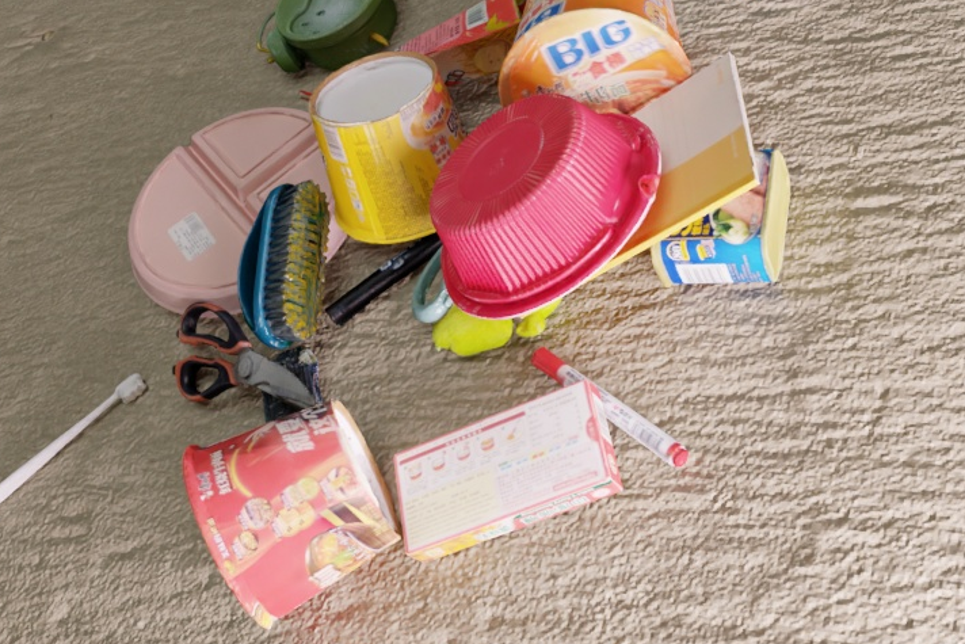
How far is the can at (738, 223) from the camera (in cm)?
89.9
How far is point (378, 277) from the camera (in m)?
1.008
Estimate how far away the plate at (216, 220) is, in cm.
112.1
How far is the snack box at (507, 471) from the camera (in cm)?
85.4
